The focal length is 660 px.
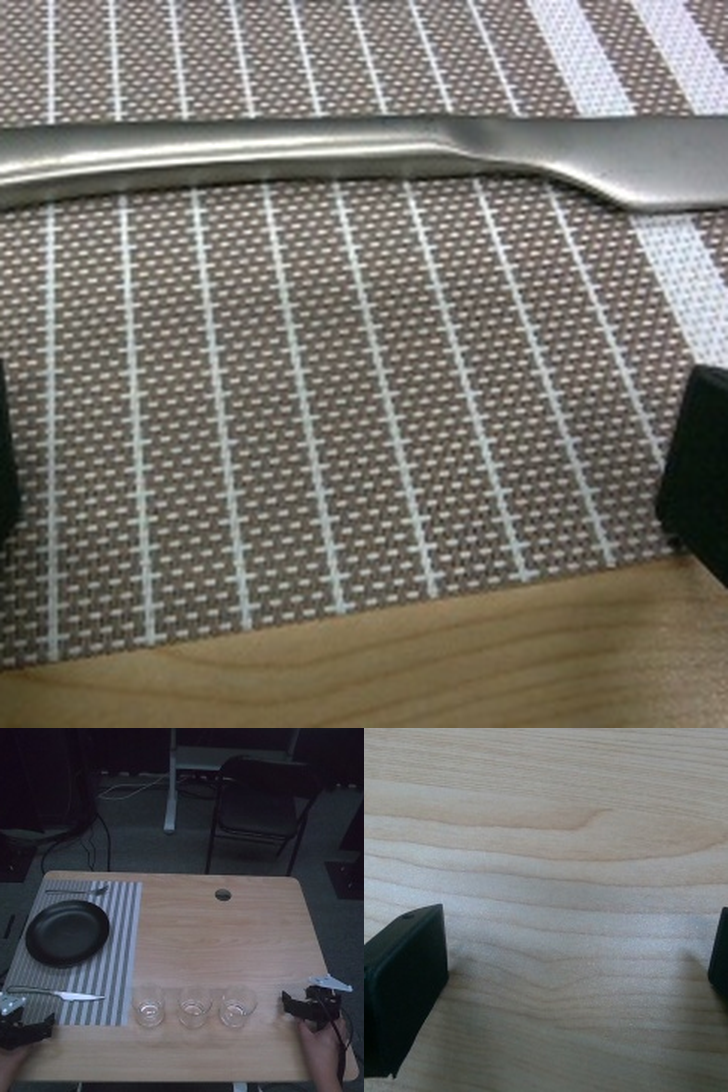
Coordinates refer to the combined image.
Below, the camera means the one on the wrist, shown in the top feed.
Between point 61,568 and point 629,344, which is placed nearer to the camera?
point 61,568

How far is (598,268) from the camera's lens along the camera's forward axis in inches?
4.63

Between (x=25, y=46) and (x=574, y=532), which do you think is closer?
(x=574, y=532)

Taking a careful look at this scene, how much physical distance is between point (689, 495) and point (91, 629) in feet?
0.252

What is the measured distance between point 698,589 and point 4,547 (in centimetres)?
9.5

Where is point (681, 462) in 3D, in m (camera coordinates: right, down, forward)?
(0.038, 0.012, 0.086)

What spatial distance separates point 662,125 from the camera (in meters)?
0.127

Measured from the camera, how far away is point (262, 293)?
0.107m

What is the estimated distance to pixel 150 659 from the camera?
0.268 ft

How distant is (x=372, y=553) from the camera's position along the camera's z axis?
0.092 meters

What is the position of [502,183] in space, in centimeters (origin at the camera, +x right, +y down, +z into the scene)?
(2.4, -3.3, 12.3)

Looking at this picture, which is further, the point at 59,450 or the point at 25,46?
the point at 25,46

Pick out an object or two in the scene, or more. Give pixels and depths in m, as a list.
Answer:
- steel knife (362,155): 0.115 m
- striped placemat (272,398): 0.099 m

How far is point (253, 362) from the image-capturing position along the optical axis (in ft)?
0.333

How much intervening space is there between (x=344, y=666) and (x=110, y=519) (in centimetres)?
3.7

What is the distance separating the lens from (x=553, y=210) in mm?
122

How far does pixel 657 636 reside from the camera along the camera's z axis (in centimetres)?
9.3

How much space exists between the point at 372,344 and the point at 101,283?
45mm
